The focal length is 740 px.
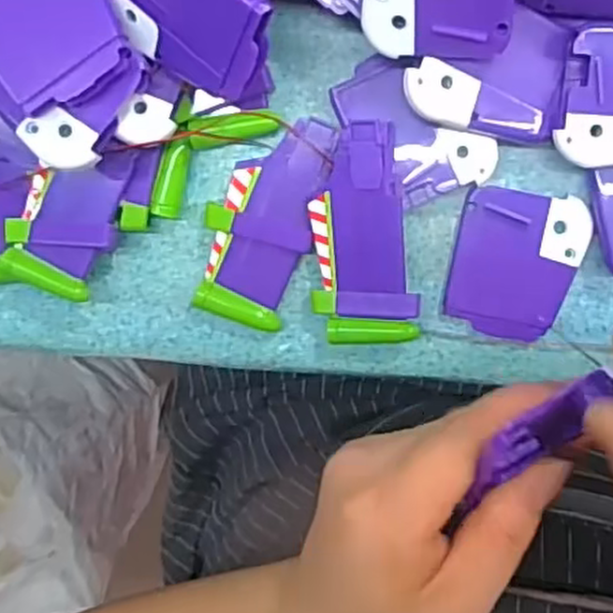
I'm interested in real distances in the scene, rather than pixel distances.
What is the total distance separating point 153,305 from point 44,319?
0.165ft

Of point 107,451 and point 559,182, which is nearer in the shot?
point 559,182

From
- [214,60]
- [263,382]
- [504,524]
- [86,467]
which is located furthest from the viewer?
[86,467]

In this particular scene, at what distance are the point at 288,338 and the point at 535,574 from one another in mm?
154

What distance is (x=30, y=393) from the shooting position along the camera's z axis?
741mm

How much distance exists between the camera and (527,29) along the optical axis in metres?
0.274

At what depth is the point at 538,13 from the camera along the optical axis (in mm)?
271

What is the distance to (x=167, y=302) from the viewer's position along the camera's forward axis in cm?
33.1

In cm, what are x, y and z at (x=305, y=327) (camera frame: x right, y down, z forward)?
(0.0, 0.9, 32.6)

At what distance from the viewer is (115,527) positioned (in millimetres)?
789

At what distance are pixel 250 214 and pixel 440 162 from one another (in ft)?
0.266

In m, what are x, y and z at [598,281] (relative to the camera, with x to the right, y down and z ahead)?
(0.122, -0.010, 0.303)

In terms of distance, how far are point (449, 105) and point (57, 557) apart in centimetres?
69.1

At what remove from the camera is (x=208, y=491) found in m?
0.518

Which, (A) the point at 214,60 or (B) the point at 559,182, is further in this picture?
(B) the point at 559,182

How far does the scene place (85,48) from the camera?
26.2 cm

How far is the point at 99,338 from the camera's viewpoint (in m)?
0.339

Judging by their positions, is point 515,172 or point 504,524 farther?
point 515,172

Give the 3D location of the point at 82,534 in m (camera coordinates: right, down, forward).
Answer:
(-0.205, 0.210, 0.724)

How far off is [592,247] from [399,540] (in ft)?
0.498

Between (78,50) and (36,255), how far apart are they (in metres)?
0.092

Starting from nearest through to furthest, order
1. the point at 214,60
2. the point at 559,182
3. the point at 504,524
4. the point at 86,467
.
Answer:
the point at 504,524 → the point at 214,60 → the point at 559,182 → the point at 86,467

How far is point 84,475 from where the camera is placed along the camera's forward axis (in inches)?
29.28
